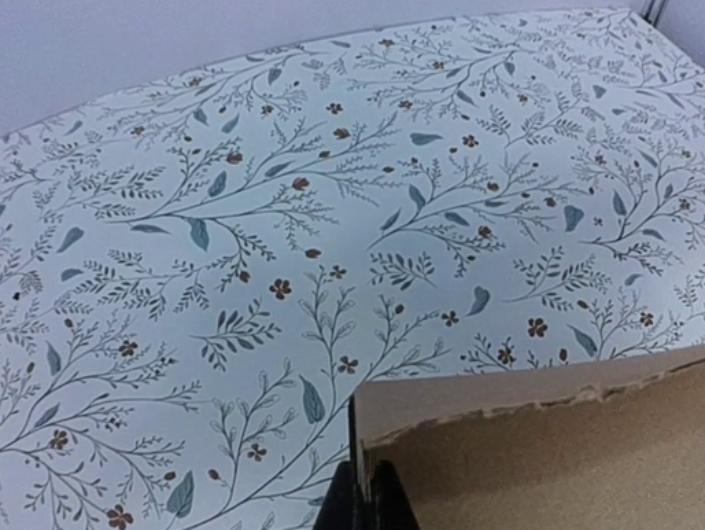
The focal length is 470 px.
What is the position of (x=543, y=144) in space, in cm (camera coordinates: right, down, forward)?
(19.6, -12.1, 44.0)

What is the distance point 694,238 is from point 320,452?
40.0 cm

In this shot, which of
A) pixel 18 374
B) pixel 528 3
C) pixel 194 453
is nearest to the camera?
pixel 194 453

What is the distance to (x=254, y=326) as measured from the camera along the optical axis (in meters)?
0.337

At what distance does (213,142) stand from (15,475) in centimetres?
34.9

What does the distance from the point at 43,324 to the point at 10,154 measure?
25.3 cm

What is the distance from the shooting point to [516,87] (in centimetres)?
49.0

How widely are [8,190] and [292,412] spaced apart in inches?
15.40

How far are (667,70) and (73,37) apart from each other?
2.572 ft

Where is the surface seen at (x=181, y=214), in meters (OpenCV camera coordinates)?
(-0.150, -0.043, 0.391)

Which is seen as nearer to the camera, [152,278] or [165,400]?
[165,400]

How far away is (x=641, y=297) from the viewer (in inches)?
13.67

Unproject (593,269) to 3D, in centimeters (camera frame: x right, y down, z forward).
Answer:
(20.4, 0.6, 36.3)

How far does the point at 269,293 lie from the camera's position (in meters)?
0.352

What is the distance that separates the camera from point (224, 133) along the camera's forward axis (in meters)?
0.445

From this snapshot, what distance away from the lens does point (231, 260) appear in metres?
0.367

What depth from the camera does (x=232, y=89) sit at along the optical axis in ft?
1.582

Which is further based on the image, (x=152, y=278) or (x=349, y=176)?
(x=349, y=176)

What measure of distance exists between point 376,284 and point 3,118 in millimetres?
490

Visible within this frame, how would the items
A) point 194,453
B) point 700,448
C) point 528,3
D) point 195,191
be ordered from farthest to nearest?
1. point 528,3
2. point 195,191
3. point 194,453
4. point 700,448

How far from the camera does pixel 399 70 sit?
501 millimetres

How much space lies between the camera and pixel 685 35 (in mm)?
611

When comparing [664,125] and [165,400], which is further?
[664,125]
